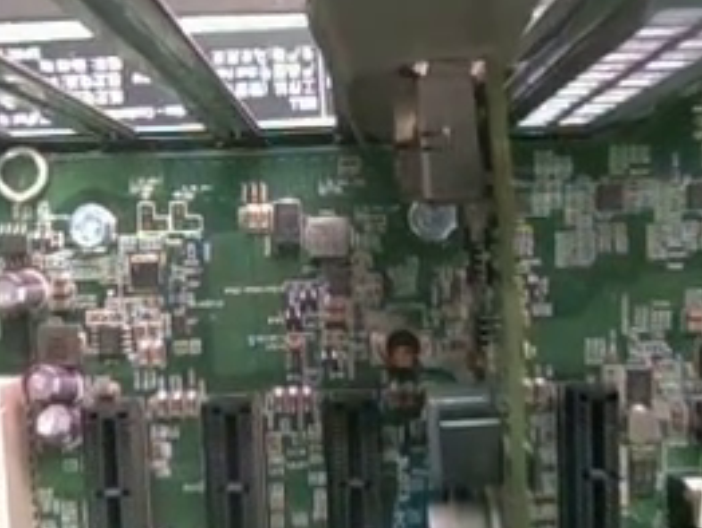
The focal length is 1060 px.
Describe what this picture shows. It shows a close-up of a green circuit board with many small electronic components, dark slots along the bottom, and a card standing upright toward the right.
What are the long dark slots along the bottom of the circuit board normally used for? They are normally used for plugging in expansion cards.
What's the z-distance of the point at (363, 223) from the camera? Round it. about 0.18 m
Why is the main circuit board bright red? The main circuit board is actually green, not red.
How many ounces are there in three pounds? There are 48 ounces in three pounds.
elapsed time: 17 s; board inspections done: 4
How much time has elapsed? 17 seconds have elapsed.
